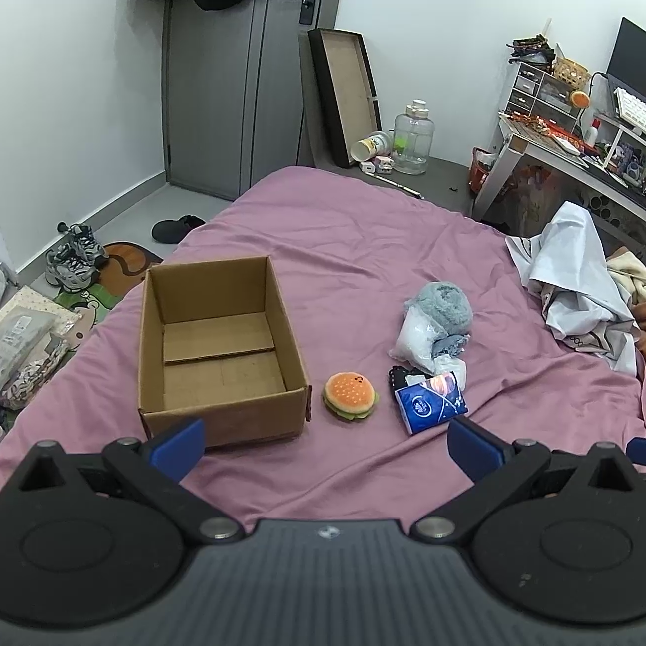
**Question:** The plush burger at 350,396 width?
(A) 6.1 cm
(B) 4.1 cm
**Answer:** A

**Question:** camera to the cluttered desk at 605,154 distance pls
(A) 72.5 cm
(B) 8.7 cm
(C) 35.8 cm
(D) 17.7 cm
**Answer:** A

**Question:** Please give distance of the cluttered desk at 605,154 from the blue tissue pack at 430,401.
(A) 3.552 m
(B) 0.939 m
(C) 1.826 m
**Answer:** B

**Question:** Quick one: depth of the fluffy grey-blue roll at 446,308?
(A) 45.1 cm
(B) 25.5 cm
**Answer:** A

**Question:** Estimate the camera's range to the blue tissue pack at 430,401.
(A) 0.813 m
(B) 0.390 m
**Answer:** B

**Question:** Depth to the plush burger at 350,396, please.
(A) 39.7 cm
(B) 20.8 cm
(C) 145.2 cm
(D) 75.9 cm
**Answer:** A

